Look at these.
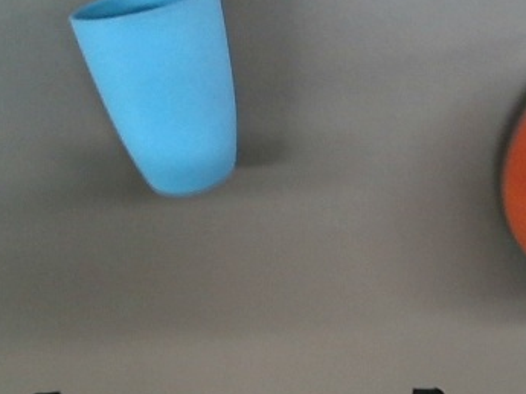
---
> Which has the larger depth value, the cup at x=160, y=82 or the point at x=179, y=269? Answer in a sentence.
Of the cup at x=160, y=82 and the point at x=179, y=269, the one sitting further away is the point at x=179, y=269.
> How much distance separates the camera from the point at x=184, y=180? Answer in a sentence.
Measured from the camera, the point at x=184, y=180 is 339 millimetres away.
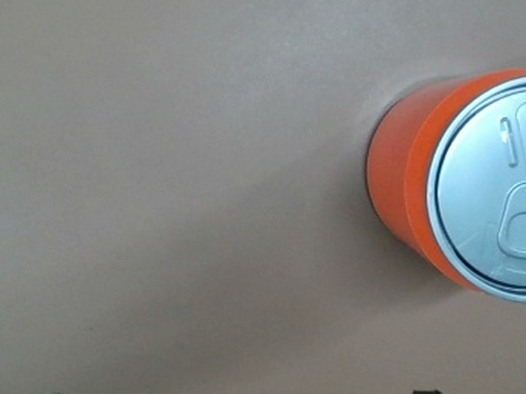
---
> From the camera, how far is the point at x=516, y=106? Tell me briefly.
The depth at the point at x=516, y=106 is 411 millimetres.
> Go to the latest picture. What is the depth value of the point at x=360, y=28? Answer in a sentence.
The distance between the lens and the point at x=360, y=28 is 596 millimetres.
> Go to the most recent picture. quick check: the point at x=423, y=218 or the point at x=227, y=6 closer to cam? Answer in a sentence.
From the camera's viewpoint, the closer of the point at x=423, y=218 and the point at x=227, y=6 is the point at x=423, y=218.
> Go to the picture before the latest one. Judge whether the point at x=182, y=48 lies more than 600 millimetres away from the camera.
no
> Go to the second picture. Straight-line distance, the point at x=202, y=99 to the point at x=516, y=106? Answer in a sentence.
The distance from the point at x=202, y=99 to the point at x=516, y=106 is 315 millimetres.
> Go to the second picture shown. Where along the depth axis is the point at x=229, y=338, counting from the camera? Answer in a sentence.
The z-distance from the camera to the point at x=229, y=338 is 647 millimetres.
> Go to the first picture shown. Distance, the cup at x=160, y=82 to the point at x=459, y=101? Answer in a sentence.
The straight-line distance between the cup at x=160, y=82 and the point at x=459, y=101 is 174 millimetres.
